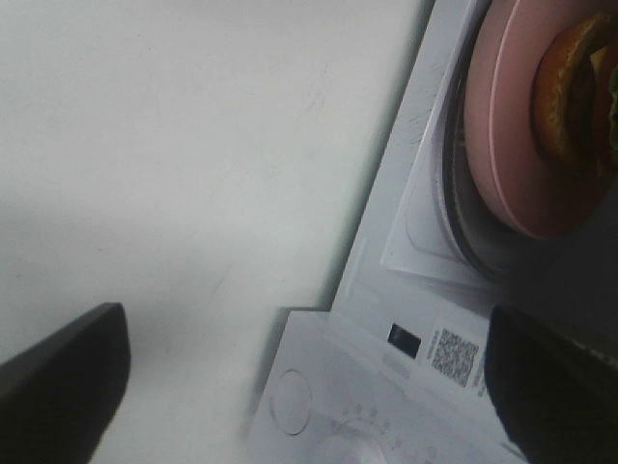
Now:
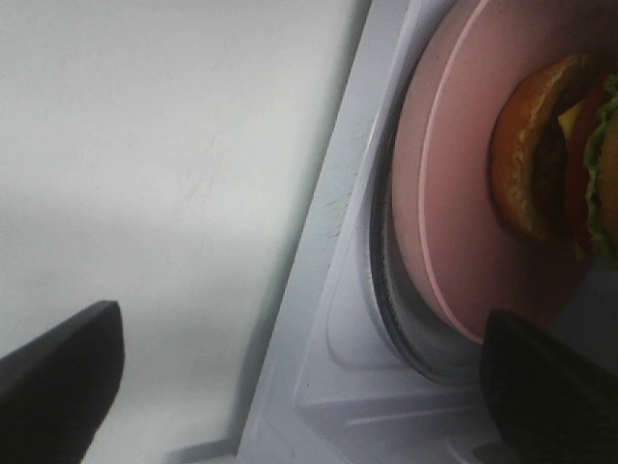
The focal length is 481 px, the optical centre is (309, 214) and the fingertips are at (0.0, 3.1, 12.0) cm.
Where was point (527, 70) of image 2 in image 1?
[564, 24]
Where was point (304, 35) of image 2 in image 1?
out of view
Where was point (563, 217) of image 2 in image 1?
[589, 139]
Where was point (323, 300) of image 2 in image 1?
[405, 194]
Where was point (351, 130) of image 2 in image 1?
[431, 63]
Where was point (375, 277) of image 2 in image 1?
[444, 183]
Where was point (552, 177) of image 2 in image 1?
[583, 105]
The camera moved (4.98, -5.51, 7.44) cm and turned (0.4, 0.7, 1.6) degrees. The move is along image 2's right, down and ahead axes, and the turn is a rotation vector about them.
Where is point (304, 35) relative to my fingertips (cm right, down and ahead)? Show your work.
Same point in image 1: out of view, so can't triangulate
Estimated depth: about 24.6 cm
Right of the camera = (x - centre x) * depth / focal length = (304 - 309) * 24.6 / 481 = -0.3 cm
Down from the camera = (y - centre y) * depth / focal length = (35 - 214) * 24.6 / 481 = -9.2 cm
Offset = (right, down, depth) - fingertips = (-0.3, -9.2, 24.6) - (0.0, 3.1, 12.0) = (-0.3, -12.3, 12.6) cm
Would the fingertips close on that exact spot? no
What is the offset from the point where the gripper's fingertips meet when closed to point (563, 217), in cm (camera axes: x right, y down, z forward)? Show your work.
Same point in image 1: (589, 139)
Lens distortion: small
Without the rotation = (589, 139) rotated by (-0.4, -0.7, -1.6) degrees = (579, 135)
Shift in y = 135 - 217 = -82 px
Pixels from centre = 135 - 214 = -79 px
Depth = (focal length * move down - pixels from centre * move ahead) / shift = (481 * (-5.51) - (-79) * 7.44) / (-82) = (-2650.31 - (-587.76)) / (-82) = -2062.55 / (-82) = 25.2 cm
Right of the camera: about 13.2 cm
Down from the camera: about 0.1 cm
Offset = (right, down, depth) - fingertips = (13.2, 0.1, 25.2) - (0.0, 3.1, 12.0) = (13.2, -3.0, 13.2) cm
Would the fingertips close on that exact spot? no
